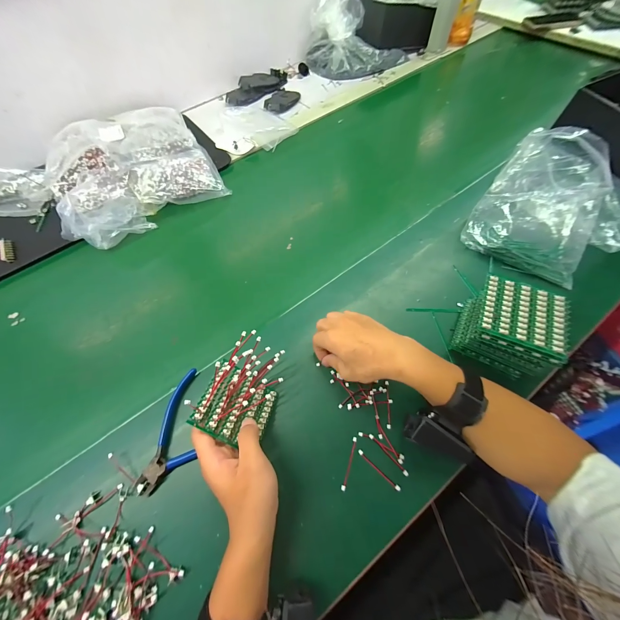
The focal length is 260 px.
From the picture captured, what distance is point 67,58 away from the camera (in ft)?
1.900

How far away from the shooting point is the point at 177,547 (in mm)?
293

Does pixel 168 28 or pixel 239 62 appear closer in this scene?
pixel 168 28

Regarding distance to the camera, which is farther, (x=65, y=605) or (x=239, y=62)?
(x=239, y=62)

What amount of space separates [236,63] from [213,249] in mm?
571

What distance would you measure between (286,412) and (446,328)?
26.0 centimetres

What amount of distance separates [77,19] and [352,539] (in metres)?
1.058

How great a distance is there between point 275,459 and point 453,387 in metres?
0.226

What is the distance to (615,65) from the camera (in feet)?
2.175

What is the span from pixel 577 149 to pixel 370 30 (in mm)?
686

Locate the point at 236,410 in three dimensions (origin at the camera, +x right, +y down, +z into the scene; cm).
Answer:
(-8.5, 11.6, 30.4)

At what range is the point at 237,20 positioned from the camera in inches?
27.30

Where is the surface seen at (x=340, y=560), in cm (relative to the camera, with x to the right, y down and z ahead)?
(3.2, 26.5, 27.6)

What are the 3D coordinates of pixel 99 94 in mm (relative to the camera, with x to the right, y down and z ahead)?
(-522, -534, 648)

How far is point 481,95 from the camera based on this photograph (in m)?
0.999

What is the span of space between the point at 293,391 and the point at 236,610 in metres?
0.203

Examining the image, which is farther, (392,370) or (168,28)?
(168,28)

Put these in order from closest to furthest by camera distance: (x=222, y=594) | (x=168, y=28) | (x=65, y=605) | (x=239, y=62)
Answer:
(x=222, y=594)
(x=65, y=605)
(x=168, y=28)
(x=239, y=62)

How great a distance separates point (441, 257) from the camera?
43.9 centimetres

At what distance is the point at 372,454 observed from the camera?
0.320 m

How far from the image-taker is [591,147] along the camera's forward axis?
1.245 feet

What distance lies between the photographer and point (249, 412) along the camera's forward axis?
0.314m

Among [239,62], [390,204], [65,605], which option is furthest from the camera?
[239,62]
